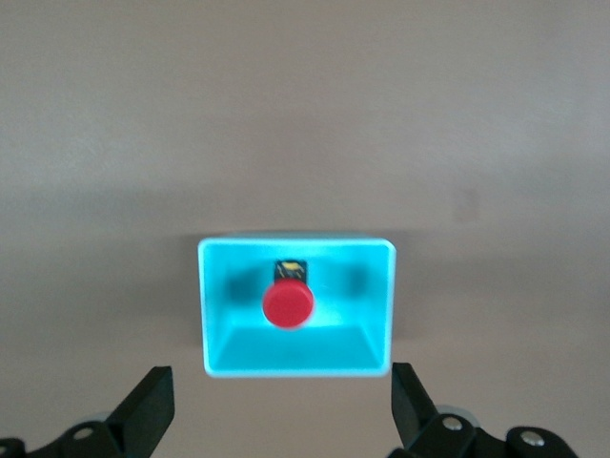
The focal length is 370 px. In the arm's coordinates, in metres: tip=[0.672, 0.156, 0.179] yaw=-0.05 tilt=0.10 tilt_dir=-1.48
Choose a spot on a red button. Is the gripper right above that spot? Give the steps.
Red button: pixel (289, 300)
Spot straight below the gripper: (291, 292)
Error right in the picture ~ -0.002 m
Error up in the picture ~ -0.005 m
Picture right, in the arm's axes = (cos(yaw), sin(yaw)) = (cos(-0.05), sin(-0.05)) = (0.999, -0.050)
Picture up, in the arm's axes = (-sin(yaw), cos(yaw)) = (0.050, 0.999)
Move = error right * picture right + error up * picture up = -0.002 * (0.999, -0.050) + (-0.005) * (0.050, 0.999) = (-0.002, -0.005) m
New position = tip + move = (0.672, 0.156) + (-0.002, -0.005) = (0.670, 0.151) m
Length of the move = sqrt((-0.002)**2 + (-0.005)**2) = 0.005 m
Lined up (within 0.02 m)? 0.005 < 0.02, so yes
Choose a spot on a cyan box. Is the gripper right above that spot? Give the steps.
Cyan box: pixel (344, 341)
Spot straight below the gripper: (291, 292)
Error right in the picture ~ 0.045 m
Error up in the picture ~ -0.071 m
Picture right, in the arm's axes = (cos(yaw), sin(yaw)) = (cos(-0.05), sin(-0.05)) = (0.999, -0.050)
Picture up, in the arm's axes = (-sin(yaw), cos(yaw)) = (0.050, 0.999)
Move = error right * picture right + error up * picture up = 0.045 * (0.999, -0.050) + (-0.071) * (0.050, 0.999) = (0.041, -0.073) m
New position = tip + move = (0.672, 0.156) + (0.041, -0.073) = (0.713, 0.083) m
Length of the move = sqrt(0.041**2 + (-0.073)**2) = 0.084 m
Lined up (within 0.02 m)? 0.084 >= 0.02, so no
